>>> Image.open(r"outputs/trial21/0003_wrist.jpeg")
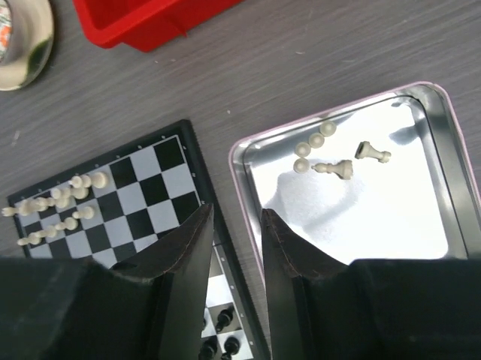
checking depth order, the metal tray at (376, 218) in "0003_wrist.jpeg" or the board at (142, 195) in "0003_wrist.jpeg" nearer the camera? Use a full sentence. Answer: Of the board at (142, 195) in "0003_wrist.jpeg" and the metal tray at (376, 218) in "0003_wrist.jpeg", the one nearer the lens is the metal tray.
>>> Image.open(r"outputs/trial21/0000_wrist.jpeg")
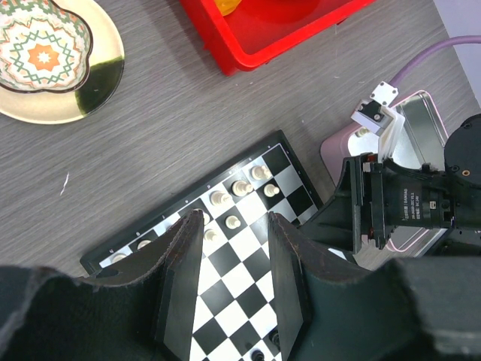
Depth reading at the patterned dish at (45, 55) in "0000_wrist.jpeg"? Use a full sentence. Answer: Relative to the camera, the patterned dish at (45, 55) in "0000_wrist.jpeg" sits at a depth of 30 centimeters.
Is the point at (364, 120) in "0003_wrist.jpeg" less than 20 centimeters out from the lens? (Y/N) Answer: N
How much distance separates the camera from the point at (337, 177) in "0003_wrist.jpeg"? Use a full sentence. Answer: The point at (337, 177) in "0003_wrist.jpeg" sits 29 centimeters from the camera.
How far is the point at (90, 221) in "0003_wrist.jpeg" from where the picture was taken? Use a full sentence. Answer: The photo places the point at (90, 221) in "0003_wrist.jpeg" at a depth of 36 centimeters.
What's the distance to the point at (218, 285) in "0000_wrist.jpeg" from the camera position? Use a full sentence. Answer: Looking through the camera, the point at (218, 285) in "0000_wrist.jpeg" is about 35 centimeters away.
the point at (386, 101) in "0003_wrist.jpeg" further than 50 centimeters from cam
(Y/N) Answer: N
